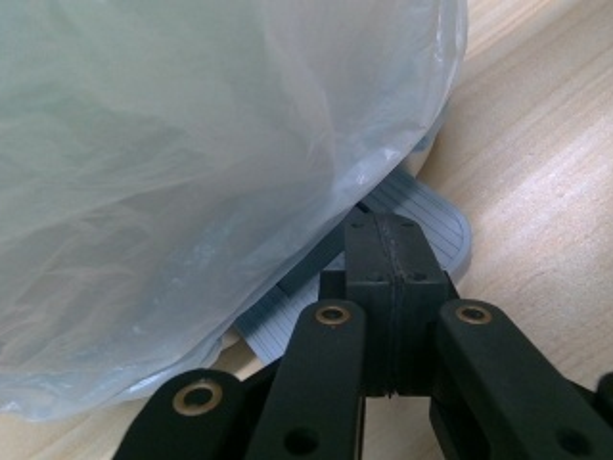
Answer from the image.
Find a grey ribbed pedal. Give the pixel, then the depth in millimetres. <433, 225>, 116 millimetres
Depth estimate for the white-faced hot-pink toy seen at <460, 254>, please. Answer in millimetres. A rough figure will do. I can't see the white-faced hot-pink toy here.
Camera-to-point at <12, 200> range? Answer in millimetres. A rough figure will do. 54 millimetres
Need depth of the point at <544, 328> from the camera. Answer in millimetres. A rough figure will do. 100 millimetres
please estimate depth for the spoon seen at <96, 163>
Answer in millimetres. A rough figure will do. There isn't a spoon in this view.
